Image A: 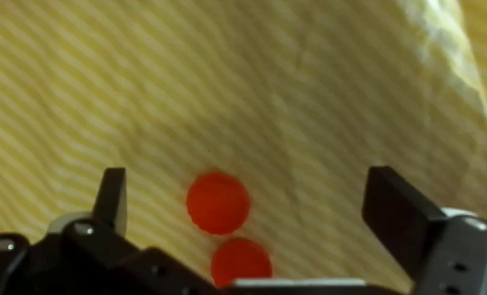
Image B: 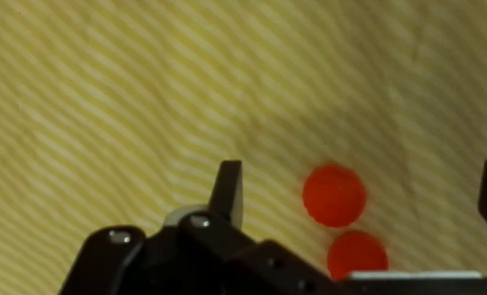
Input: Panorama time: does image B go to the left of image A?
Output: yes
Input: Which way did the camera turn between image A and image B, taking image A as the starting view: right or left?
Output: left
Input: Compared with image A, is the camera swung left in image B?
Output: yes
